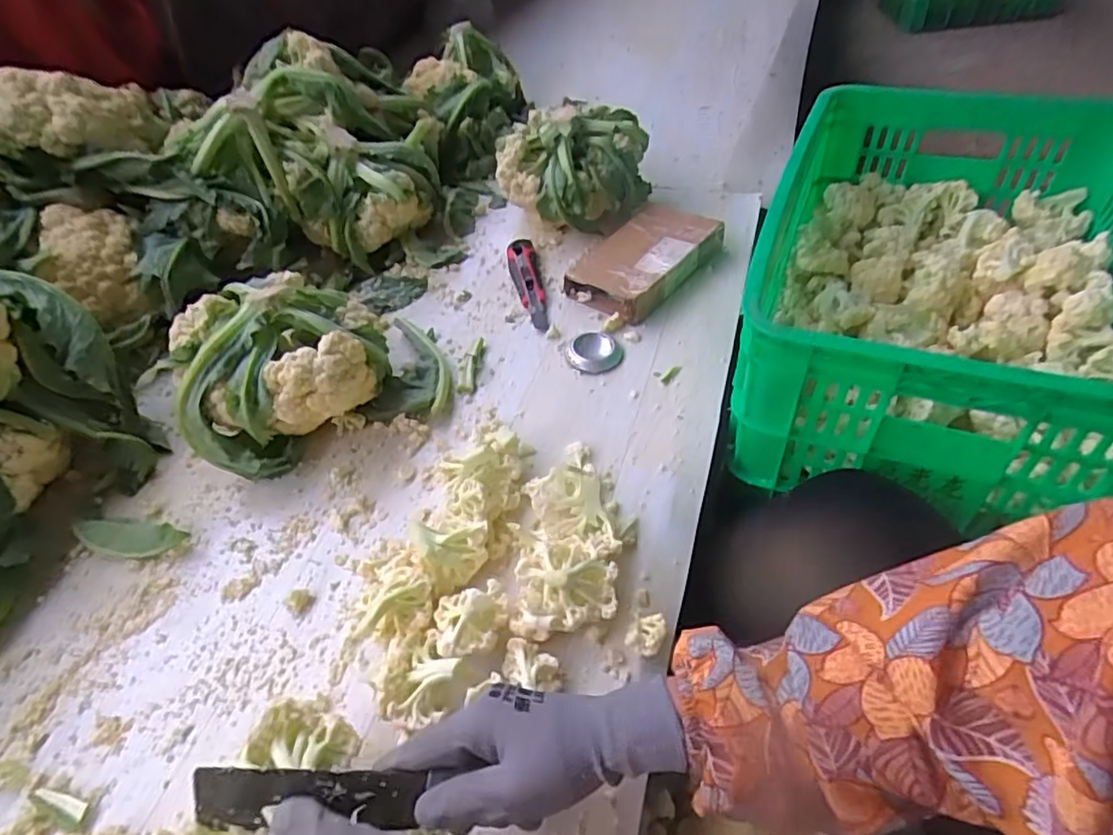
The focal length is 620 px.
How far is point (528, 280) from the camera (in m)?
0.785
